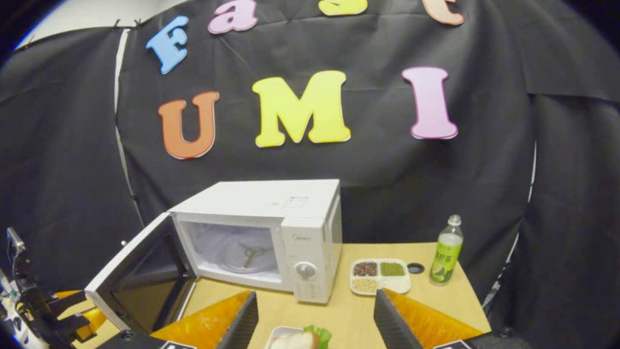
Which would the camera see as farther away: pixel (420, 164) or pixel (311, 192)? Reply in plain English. Pixel (420, 164) is the more distant one.
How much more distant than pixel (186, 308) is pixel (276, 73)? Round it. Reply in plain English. Something like 39 centimeters.
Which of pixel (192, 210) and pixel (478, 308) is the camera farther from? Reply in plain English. That would be pixel (192, 210).
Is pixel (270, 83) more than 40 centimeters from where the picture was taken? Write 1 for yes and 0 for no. 1
